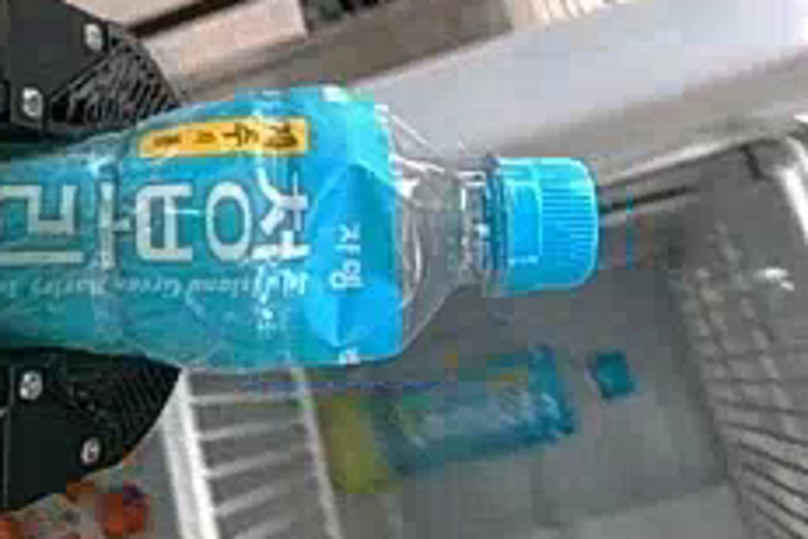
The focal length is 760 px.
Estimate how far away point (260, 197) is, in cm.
14.3
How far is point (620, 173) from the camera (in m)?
0.35
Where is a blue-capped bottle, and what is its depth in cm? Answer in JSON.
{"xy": [253, 232], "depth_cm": 14.2}
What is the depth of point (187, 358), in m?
0.15
